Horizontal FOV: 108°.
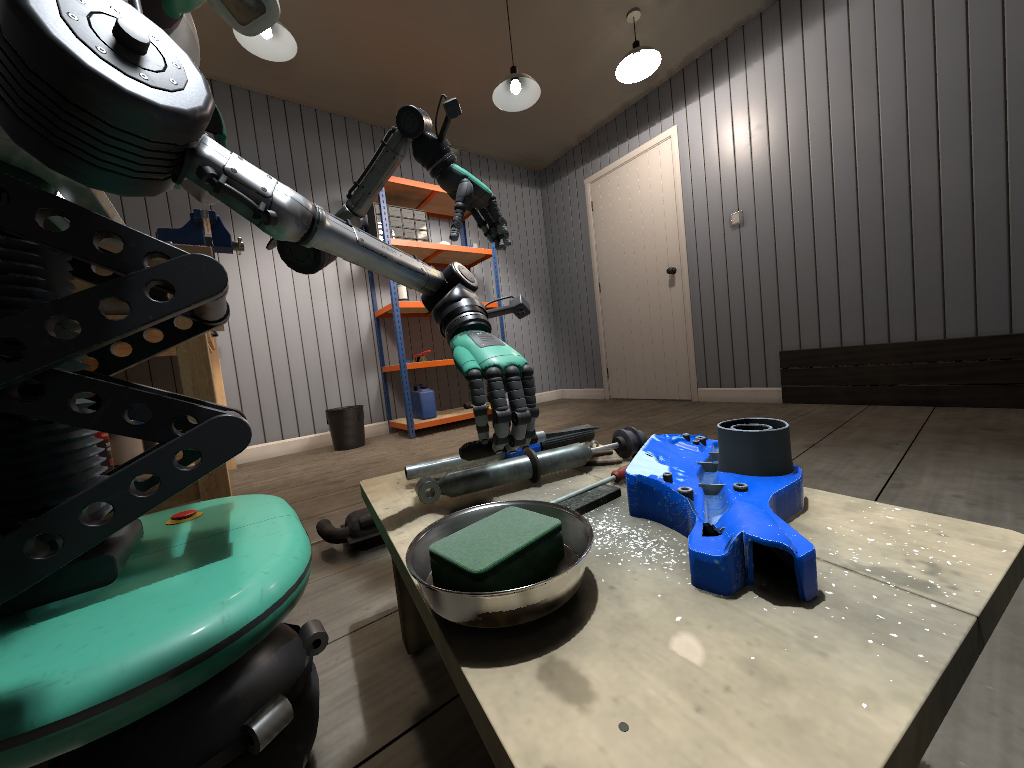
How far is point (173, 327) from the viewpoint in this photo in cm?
59.6

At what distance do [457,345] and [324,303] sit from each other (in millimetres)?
2633

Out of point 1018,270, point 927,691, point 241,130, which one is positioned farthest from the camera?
point 241,130

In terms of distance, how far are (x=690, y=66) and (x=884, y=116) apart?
1.290 metres

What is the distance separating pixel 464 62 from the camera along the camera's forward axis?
240.1cm

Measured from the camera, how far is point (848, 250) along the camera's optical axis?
6.848 feet

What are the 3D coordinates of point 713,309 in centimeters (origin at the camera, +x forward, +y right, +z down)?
(269.9, 145.7, -53.9)

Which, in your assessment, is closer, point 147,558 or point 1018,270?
point 147,558

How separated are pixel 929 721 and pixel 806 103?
3.050 meters

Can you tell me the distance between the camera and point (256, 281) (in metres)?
2.439

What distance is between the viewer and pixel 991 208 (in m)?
1.690

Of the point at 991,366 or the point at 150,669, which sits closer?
the point at 150,669

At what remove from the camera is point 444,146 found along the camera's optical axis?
0.664 meters

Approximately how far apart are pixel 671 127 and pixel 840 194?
1.262m

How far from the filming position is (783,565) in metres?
0.293

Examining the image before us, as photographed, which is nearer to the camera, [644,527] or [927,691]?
[927,691]

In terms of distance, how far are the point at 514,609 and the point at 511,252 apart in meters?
3.742

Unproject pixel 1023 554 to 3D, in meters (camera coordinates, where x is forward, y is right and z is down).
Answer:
(0.286, 0.392, 0.131)

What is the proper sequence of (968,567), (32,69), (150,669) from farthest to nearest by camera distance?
(150,669)
(968,567)
(32,69)

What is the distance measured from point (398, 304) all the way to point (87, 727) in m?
2.439

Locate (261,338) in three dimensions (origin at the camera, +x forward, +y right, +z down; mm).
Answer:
(2450, -1645, -299)

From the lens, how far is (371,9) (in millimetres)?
1988

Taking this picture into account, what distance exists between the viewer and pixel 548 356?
3.964 metres
